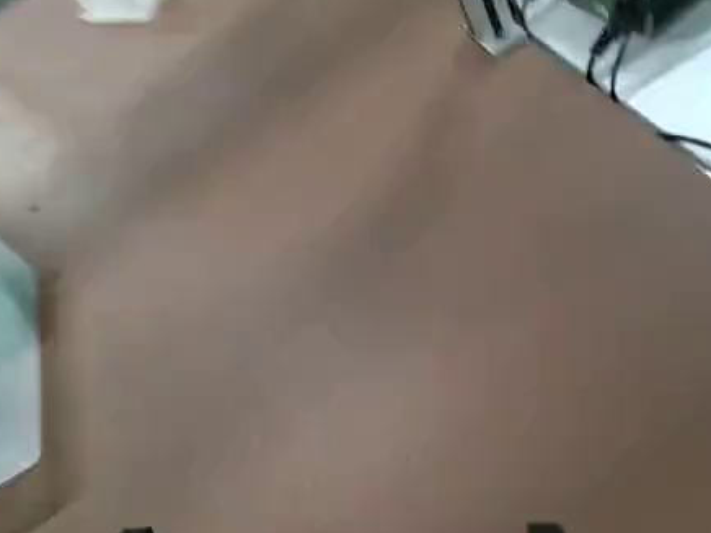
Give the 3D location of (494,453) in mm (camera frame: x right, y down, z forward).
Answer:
(98, 132, 432)

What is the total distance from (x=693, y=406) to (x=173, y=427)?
17.27 inches

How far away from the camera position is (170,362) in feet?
2.09

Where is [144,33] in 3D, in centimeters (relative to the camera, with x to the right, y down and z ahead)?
(-35.5, -39.2, 110.4)

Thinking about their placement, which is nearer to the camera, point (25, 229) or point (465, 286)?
point (465, 286)

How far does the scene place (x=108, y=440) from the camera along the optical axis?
0.62 m

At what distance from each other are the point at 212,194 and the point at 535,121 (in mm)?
379

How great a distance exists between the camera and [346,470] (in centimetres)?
47.9

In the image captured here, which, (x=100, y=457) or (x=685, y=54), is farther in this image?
(x=100, y=457)

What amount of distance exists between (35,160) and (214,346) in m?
0.61

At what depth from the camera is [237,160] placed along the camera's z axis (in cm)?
77.1

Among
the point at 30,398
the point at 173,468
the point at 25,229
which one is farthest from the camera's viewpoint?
the point at 25,229

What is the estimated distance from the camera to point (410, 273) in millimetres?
555

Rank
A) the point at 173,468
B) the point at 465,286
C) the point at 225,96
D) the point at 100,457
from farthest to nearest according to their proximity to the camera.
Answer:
the point at 225,96, the point at 100,457, the point at 173,468, the point at 465,286

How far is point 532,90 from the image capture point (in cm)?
60.4

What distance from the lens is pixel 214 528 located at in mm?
507

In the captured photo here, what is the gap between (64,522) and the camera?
0.59m

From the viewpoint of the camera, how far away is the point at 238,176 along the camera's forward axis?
0.75 metres

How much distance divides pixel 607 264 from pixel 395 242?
191mm

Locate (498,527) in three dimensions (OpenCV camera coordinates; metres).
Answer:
(0.095, 0.173, 0.404)

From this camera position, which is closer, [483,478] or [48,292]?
[483,478]

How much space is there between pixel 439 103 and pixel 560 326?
0.30 metres

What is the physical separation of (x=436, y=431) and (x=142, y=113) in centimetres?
70.3
